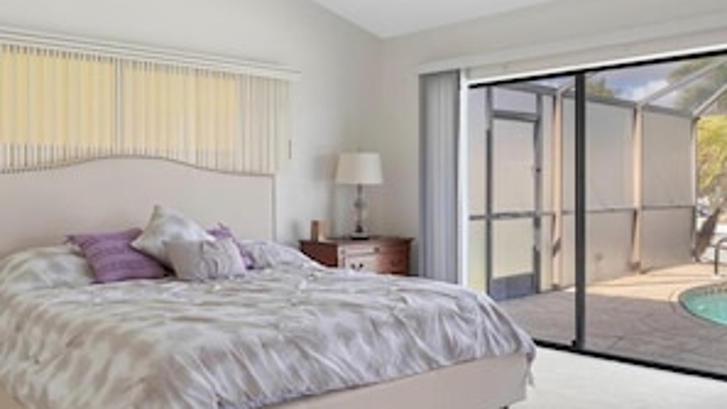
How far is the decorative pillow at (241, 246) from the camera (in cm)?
468.2
